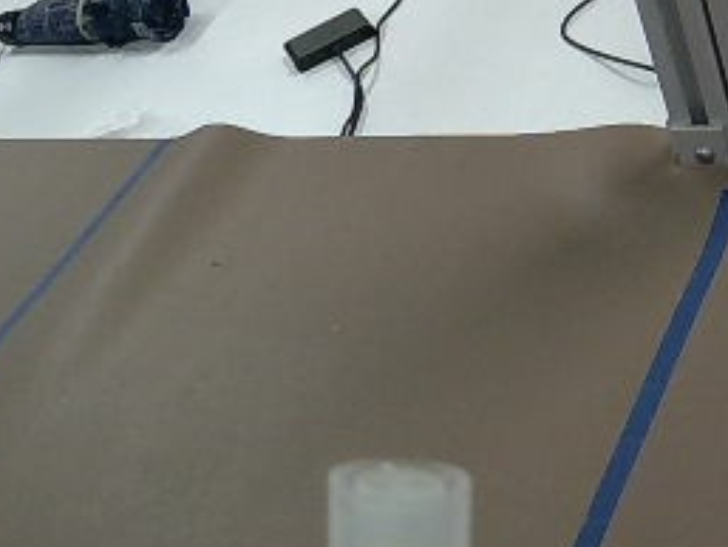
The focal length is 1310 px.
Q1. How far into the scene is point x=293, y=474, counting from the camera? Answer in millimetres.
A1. ~592 mm.

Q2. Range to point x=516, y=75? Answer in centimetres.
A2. ~98 cm.

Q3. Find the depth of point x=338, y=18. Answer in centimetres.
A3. ~114 cm.

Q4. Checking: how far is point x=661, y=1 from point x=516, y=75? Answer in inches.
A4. ~16 in.

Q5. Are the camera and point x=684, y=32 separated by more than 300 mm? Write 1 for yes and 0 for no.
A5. 1

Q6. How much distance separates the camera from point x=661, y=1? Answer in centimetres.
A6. ~58 cm.

